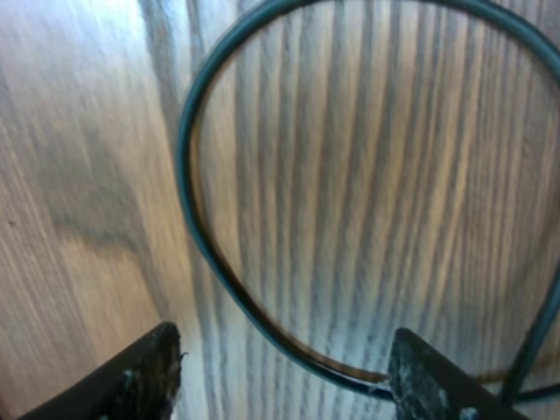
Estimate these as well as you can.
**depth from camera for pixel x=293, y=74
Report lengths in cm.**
11.1

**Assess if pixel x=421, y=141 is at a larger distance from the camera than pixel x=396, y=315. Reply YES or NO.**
NO.

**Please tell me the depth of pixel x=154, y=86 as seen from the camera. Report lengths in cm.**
12.3

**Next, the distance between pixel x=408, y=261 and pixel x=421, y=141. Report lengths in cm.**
4.0

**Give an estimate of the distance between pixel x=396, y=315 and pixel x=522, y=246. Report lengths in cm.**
4.7

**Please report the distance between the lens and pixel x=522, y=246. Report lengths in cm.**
11.4

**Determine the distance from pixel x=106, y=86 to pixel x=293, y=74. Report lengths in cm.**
6.3

